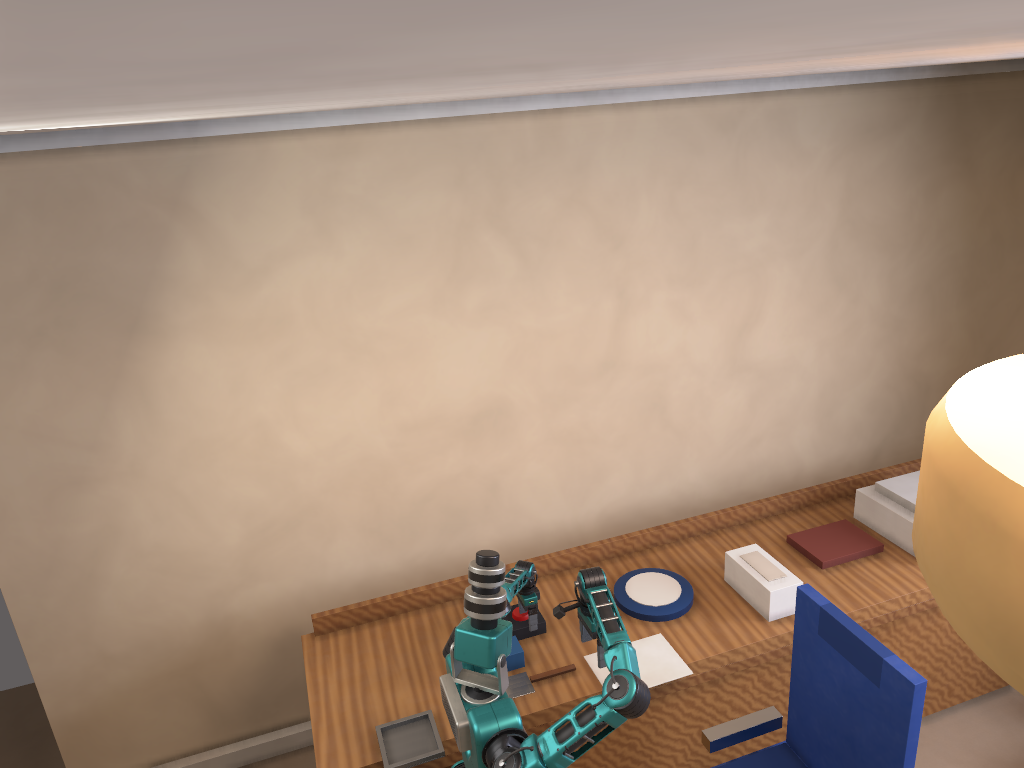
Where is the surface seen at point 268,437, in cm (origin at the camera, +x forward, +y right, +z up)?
(290.0, -93.3, -20.5)

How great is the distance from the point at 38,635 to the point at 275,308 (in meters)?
1.534

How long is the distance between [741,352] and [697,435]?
0.436 m

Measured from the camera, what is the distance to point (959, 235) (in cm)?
369.6

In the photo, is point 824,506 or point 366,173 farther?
point 824,506

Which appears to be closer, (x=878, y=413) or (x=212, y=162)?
(x=212, y=162)

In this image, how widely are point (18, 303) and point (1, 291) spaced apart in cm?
5.9

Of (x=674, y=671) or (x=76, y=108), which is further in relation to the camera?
(x=674, y=671)

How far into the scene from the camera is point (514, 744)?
171.1 cm

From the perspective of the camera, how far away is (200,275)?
264.3 cm

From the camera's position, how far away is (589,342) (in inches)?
126.79

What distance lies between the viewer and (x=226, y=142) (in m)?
2.540

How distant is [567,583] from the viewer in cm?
302.0

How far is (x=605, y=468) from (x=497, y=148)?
1.488 meters

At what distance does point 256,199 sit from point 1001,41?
2406 mm

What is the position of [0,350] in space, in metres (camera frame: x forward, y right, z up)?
(2.515, -1.701, 0.111)

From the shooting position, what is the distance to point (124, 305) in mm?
2594

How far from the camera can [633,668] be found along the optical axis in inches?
65.15

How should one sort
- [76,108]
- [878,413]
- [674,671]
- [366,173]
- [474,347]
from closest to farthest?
[76,108]
[674,671]
[366,173]
[474,347]
[878,413]

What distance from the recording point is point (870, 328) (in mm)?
3697

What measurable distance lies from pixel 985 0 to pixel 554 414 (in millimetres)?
3065

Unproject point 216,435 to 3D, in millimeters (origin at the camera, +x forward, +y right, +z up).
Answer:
(2833, -1107, -193)

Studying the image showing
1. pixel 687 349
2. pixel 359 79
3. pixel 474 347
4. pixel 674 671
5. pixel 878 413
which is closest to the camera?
pixel 359 79
